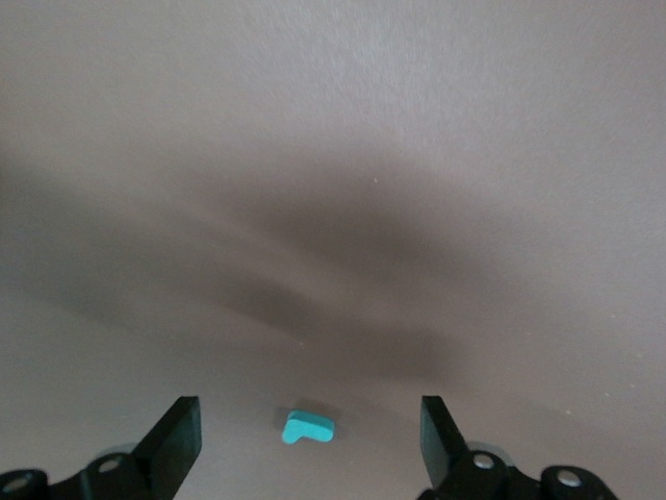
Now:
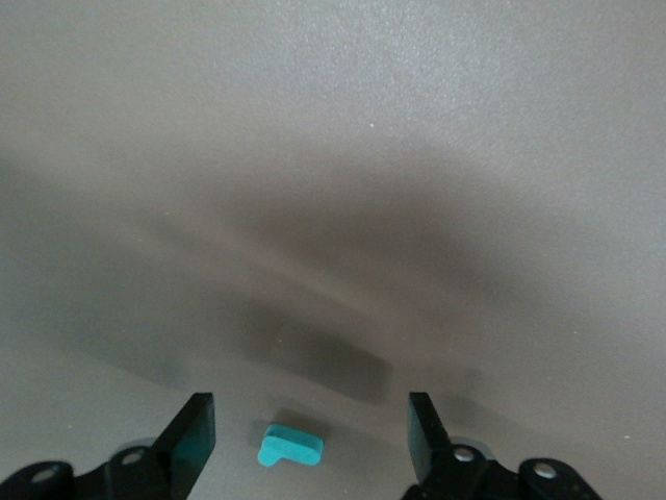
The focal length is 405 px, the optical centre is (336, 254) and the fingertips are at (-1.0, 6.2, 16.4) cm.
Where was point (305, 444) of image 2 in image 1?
[321, 424]
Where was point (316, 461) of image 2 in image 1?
[330, 438]
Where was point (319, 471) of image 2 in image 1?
[332, 446]
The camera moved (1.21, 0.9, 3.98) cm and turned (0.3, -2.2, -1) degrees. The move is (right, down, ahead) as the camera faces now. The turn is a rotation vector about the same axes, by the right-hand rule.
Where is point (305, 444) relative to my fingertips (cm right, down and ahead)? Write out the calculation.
Same point in image 1: (321, 424)
Lens distortion: small
With the camera's turn undone = (321, 424) rotated by (-0.3, 2.2, 1) degrees = (334, 426)
Shift in x = 334 - 305 = 29 px
Pixels from centre = 334 - 336 = -2 px
Depth = (focal length × move right - pixels from centre × move ahead) / shift = (405 × 1.21 - (-2) × 3.98) / 29 = (490.05 - (-7.96)) / 29 = 498.01 / 29 = 17.2 cm
Right of the camera = (x - centre x) × depth / focal length = (305 - 336) × 17.2 / 405 = -1.3 cm
Down from the camera = (y - centre y) × depth / focal length = (444 - 254) × 17.2 / 405 = 8.1 cm
Offset = (right, down, depth) - fingertips = (-1.3, 8.1, 17.2) - (-1.0, 6.2, 16.4) = (-0.3, 1.9, 0.8) cm
Between the fingers? no
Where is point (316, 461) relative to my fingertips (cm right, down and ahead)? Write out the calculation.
Same point in image 1: (330, 438)
Lens distortion: small
With the camera's turn undone = (330, 438) rotated by (-0.3, 2.2, 1) degrees = (342, 441)
Shift in x = 342 - 316 = 26 px
Pixels from centre = 342 - 336 = 6 px
Depth = (focal length × move right - pixels from centre × move ahead) / shift = (405 × 1.21 - 6 × 3.98) / 26 = (490.05 - 23.88) / 26 = 466.17 / 26 = 17.9 cm
Right of the camera = (x - centre x) × depth / focal length = (316 - 336) × 17.9 / 405 = -0.9 cm
Down from the camera = (y - centre y) × depth / focal length = (461 - 254) × 17.9 / 405 = 9.1 cm
Offset = (right, down, depth) - fingertips = (-0.9, 9.1, 17.9) - (-1.0, 6.2, 16.4) = (0.1, 2.9, 1.5) cm
Between the fingers? no
